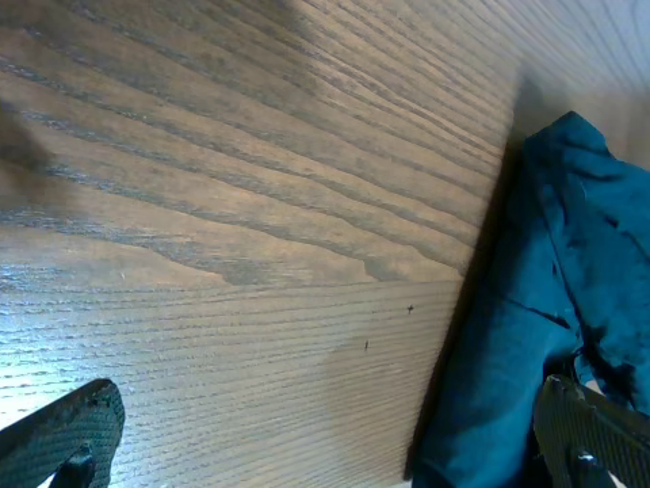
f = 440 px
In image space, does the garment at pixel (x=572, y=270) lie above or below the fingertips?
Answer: The garment at pixel (x=572, y=270) appears above the fingertips in the frame.
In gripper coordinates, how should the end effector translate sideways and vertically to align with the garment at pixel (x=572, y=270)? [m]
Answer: The gripper should go 0.161m right and 0.071m down.
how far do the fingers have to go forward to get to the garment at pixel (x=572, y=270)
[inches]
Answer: Approx. 7.2in.
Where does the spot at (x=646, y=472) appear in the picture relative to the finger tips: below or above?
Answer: In the picture, the spot at (x=646, y=472) is below the finger tips.
